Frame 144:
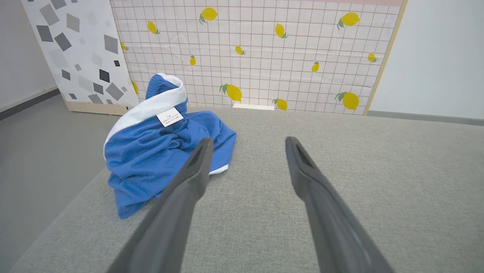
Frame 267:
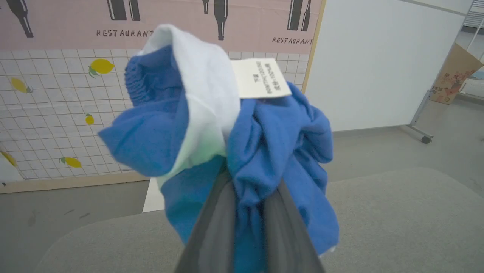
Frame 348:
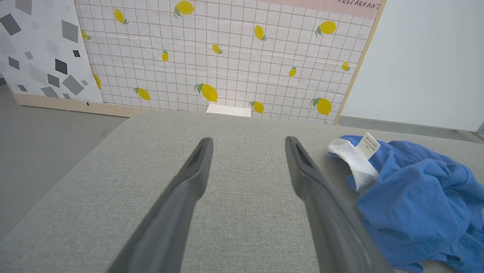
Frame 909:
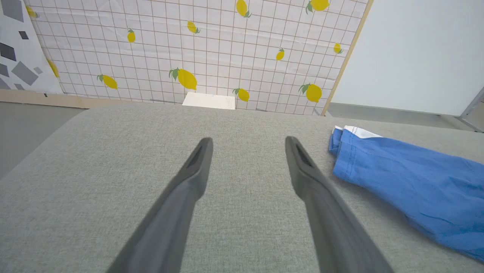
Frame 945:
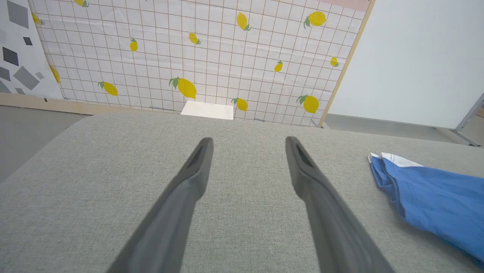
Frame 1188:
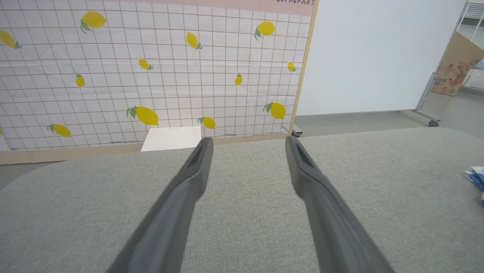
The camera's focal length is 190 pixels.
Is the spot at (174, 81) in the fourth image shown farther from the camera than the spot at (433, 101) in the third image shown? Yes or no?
no

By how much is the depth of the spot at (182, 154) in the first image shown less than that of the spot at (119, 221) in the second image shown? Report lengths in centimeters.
12.0 cm

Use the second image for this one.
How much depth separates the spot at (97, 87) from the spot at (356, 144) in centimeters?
about 64.8 cm

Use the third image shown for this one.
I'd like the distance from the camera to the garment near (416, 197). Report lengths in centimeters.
about 17.8 cm

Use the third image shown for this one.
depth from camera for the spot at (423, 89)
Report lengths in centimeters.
about 104.5 cm

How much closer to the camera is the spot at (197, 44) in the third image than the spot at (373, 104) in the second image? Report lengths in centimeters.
43.4 cm

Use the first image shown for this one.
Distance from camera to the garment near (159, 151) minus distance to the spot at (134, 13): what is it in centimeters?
about -58.2 cm

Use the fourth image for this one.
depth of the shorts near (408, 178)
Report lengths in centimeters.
about 20.1 cm

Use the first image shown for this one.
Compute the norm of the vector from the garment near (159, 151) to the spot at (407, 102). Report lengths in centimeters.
about 133.4 cm

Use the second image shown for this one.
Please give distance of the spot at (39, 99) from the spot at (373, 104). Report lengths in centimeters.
about 171.0 cm

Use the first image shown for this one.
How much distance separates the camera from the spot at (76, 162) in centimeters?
about 82.6 cm

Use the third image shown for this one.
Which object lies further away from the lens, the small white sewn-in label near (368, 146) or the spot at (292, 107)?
the spot at (292, 107)

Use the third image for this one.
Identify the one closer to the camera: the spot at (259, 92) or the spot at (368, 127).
the spot at (259, 92)

